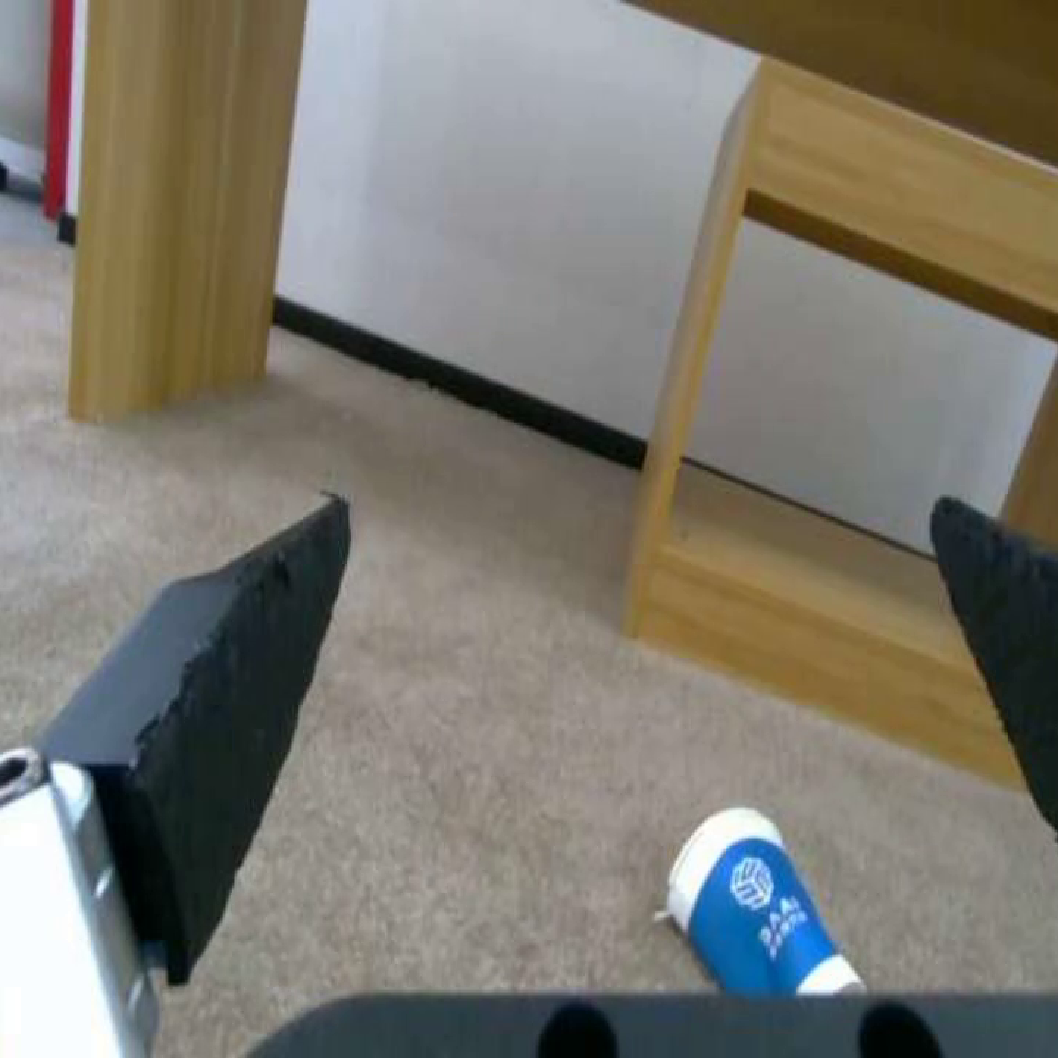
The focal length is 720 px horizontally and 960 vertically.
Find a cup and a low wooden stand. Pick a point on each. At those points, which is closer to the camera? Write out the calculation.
Cup: at (754, 902), depth ≈ 46.7 cm
Low wooden stand: at (938, 440), depth ≈ 140.4 cm
Depths: 46.7 < 140.4
Closer: cup
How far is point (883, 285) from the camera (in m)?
1.362
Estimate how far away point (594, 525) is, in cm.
115.1
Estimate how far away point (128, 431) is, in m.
0.903
